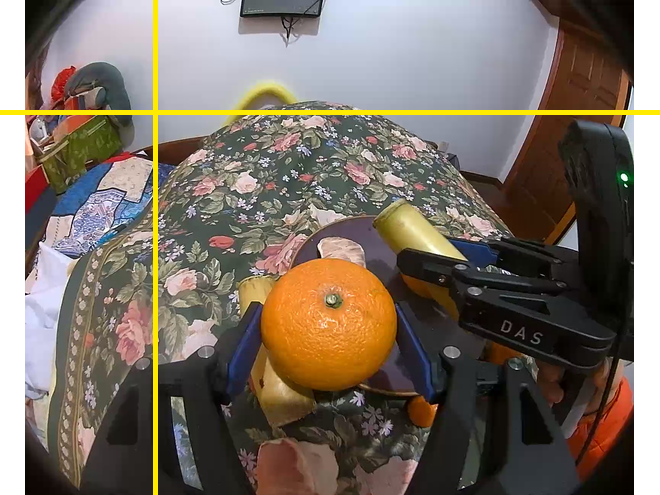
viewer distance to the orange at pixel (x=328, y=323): 3.5 inches
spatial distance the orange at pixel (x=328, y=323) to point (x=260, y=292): 3.3 inches
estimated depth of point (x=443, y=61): 39.7 inches
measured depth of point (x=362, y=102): 47.9 inches
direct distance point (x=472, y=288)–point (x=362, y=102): 56.5 inches
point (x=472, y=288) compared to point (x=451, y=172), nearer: point (x=472, y=288)
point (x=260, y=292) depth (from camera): 6.1 inches
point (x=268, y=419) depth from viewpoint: 4.3 inches
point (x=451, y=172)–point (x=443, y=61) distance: 47.3 inches
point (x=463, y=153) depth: 63.1 inches
